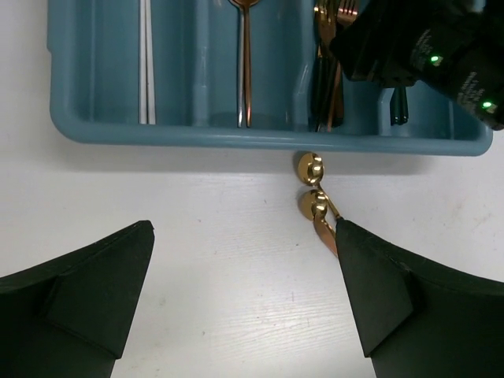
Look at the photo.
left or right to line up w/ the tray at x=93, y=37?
left
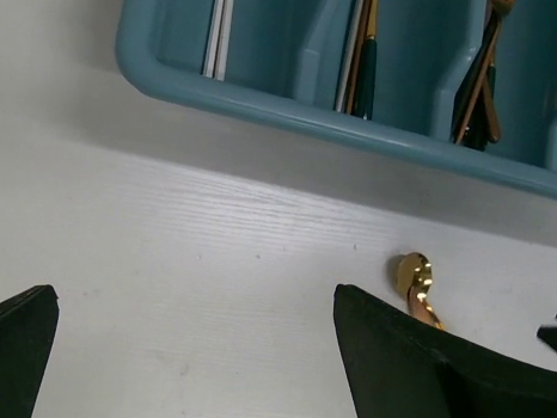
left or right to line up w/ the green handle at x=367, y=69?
right
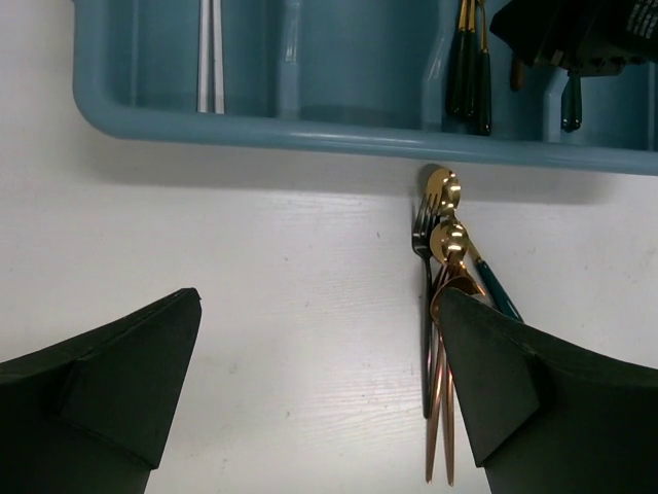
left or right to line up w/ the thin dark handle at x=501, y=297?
right
